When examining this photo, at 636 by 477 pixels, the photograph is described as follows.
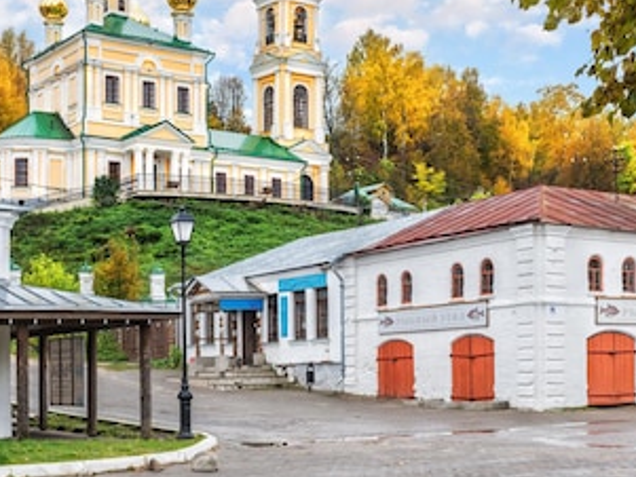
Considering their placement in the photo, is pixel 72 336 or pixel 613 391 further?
pixel 613 391

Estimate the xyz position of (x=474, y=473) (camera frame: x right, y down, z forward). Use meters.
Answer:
(2.14, 3.21, 16.13)

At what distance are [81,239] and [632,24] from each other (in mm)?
61035

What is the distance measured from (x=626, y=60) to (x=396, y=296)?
92.7 ft

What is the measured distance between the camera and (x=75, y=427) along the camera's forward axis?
25.1 meters

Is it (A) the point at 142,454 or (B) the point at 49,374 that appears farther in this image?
(B) the point at 49,374

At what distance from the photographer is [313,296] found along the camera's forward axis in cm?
4017

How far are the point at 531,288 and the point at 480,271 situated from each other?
212 cm

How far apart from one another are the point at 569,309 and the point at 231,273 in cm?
1748

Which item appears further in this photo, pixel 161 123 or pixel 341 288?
pixel 161 123

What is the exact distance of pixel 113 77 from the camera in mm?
77035

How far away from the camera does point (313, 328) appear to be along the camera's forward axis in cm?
3997

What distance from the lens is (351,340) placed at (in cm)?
3796

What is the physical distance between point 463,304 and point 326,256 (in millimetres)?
8498

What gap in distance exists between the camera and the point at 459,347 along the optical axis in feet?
110

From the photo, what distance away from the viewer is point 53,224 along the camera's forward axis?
7006 cm

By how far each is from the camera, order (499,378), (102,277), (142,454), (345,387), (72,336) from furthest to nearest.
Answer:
(102,277)
(345,387)
(499,378)
(72,336)
(142,454)

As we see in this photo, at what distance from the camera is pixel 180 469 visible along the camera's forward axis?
17303 mm

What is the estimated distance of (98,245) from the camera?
63.9 m

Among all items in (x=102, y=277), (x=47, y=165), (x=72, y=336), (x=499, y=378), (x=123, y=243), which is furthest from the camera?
(x=47, y=165)

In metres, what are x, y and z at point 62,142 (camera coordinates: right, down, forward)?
(-16.61, -6.25, 75.55)

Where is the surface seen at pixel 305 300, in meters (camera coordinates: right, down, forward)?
(-0.44, 2.16, 40.71)

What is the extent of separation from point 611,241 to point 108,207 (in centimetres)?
4420
